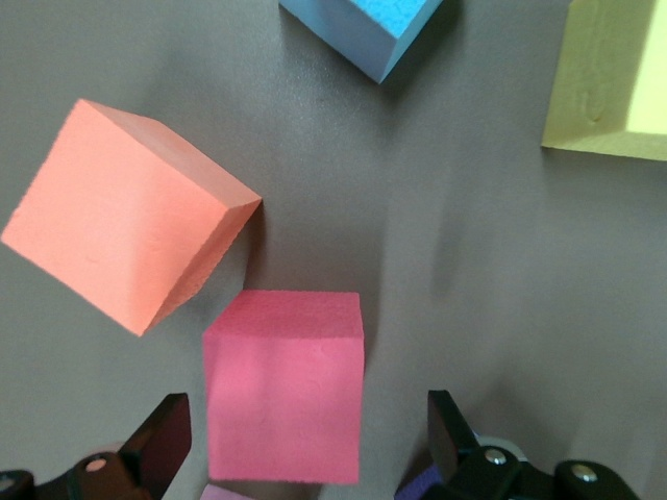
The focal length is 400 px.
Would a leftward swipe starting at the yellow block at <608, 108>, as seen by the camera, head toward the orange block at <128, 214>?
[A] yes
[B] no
[A]
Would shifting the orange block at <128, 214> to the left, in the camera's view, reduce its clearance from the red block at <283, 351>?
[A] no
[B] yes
[A]
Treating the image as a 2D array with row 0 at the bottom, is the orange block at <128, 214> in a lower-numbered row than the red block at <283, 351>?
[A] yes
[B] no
[B]
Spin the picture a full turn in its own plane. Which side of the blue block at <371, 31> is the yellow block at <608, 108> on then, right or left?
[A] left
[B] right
[B]
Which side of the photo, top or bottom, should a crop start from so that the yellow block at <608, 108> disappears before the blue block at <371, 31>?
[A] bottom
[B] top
[A]
